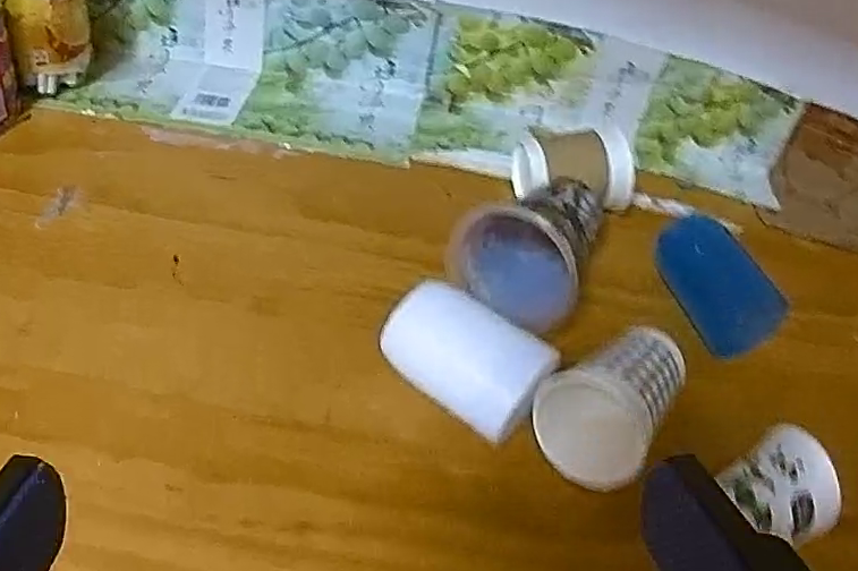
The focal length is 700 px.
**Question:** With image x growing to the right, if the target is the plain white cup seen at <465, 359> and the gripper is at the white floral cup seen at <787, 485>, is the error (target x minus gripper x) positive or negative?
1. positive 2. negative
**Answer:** 2

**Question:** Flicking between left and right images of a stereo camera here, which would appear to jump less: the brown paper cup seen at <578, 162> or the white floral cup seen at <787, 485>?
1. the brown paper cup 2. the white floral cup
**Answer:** 1

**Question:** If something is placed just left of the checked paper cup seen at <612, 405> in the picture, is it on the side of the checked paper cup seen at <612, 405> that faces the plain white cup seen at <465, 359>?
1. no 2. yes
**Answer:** 2

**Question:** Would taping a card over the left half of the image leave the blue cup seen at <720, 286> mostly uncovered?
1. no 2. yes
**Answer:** 2

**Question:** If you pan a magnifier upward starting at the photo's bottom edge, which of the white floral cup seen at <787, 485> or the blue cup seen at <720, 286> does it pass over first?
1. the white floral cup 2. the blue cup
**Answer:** 1

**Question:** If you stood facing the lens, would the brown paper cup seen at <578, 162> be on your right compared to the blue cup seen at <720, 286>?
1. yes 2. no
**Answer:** 1

